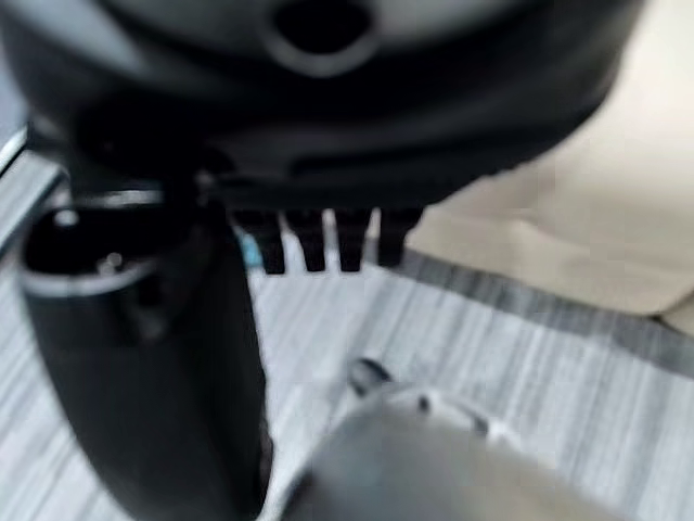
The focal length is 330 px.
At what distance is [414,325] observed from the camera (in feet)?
2.03

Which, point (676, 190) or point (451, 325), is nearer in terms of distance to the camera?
point (676, 190)

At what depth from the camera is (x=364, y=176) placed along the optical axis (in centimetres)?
6.3

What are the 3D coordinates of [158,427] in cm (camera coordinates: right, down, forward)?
(-3.7, 3.1, 6.4)

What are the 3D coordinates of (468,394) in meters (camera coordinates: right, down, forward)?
(0.214, 0.213, 0.565)

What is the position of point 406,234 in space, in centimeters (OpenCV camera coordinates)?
(2.4, -1.4, 12.8)

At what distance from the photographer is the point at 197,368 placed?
0.213ft

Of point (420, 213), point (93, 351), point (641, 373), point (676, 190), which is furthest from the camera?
point (641, 373)

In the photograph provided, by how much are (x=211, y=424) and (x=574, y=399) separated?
64.6 centimetres

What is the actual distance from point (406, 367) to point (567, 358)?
0.27 meters

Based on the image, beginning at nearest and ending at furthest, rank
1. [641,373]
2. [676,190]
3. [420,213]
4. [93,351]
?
[93,351] < [420,213] < [676,190] < [641,373]

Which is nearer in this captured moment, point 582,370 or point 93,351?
point 93,351

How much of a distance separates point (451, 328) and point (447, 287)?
0.08m

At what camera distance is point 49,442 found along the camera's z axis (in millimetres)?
650

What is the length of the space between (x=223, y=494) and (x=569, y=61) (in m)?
0.11

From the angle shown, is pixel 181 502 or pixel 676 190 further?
pixel 676 190

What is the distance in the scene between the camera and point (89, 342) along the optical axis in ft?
0.18

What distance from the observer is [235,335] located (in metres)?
0.07

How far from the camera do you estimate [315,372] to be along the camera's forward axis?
63.6cm

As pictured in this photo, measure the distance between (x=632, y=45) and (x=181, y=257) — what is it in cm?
32.6

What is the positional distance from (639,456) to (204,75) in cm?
72.2

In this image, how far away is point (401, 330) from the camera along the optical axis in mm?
619

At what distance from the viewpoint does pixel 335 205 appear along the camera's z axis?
0.246 ft
